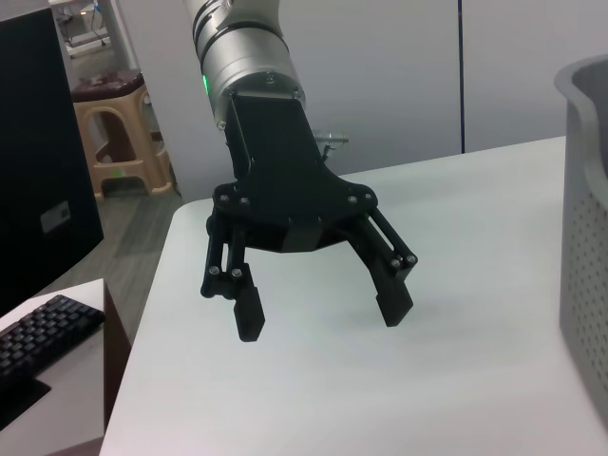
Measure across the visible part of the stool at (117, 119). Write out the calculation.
Actual span ≈ 43.8 cm
Edges: (107, 73), (131, 176)
Span in the image = sqrt((131 - 107)^2 + (176 - 73)^2) = 106 px
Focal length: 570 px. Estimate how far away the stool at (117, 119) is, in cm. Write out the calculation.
Depth = focal length * actual span / span in the image = 570 * 43.8 / 106 = 235.5 cm
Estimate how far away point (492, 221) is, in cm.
58.8
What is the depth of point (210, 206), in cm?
72.0
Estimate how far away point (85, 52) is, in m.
3.48
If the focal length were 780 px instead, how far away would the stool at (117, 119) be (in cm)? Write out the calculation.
Depth = focal length * actual span / span in the image = 780 * 43.8 / 106 = 322.3 cm
